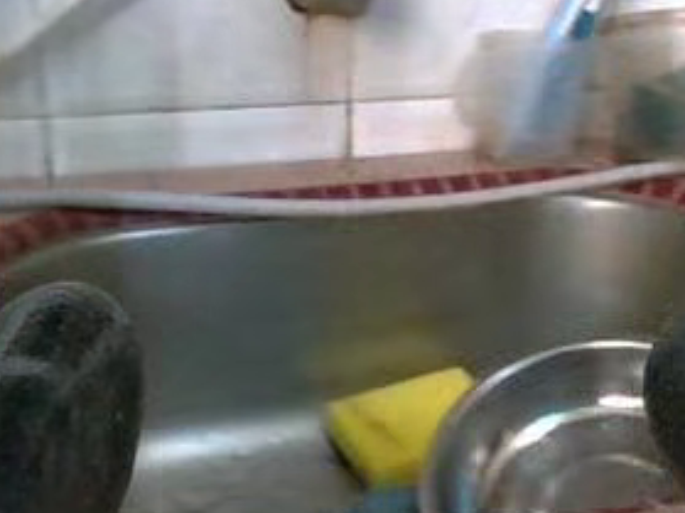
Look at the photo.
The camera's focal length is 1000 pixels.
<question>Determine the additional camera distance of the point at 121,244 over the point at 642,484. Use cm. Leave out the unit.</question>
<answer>11.0</answer>
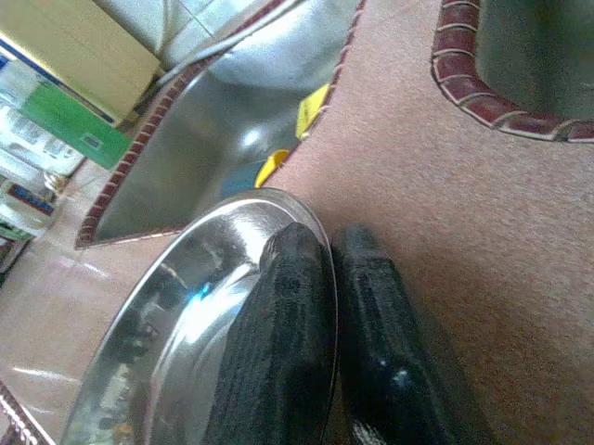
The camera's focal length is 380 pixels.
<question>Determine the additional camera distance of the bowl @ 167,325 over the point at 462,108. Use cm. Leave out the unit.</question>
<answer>5.5</answer>
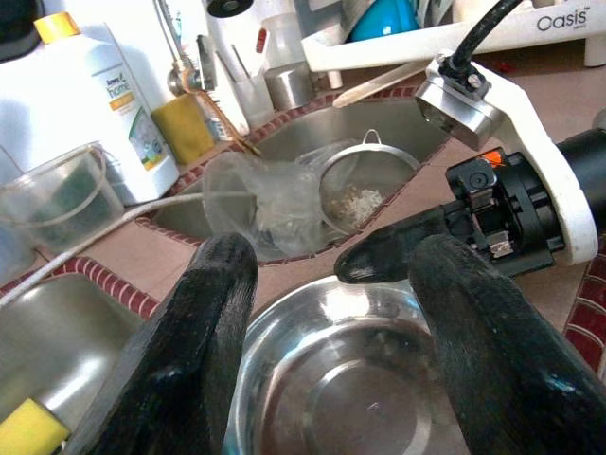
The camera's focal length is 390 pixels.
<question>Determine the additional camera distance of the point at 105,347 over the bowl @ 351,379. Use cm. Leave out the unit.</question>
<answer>25.8</answer>
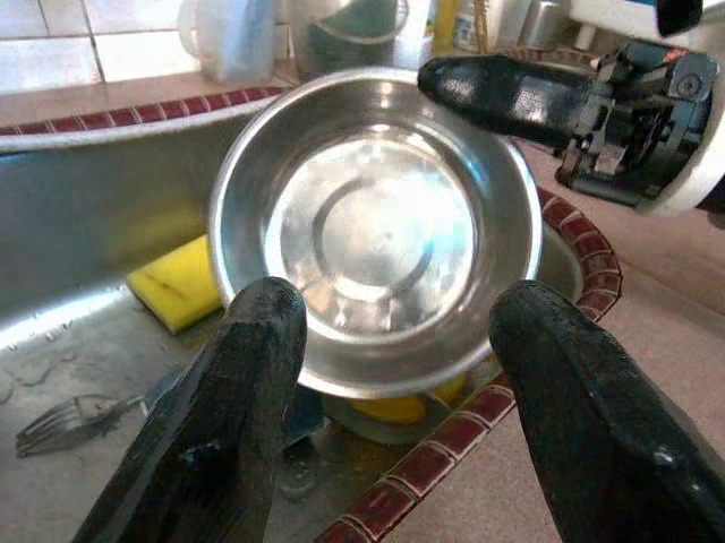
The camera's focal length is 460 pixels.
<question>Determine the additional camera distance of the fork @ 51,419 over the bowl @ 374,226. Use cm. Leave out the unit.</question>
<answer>8.4</answer>
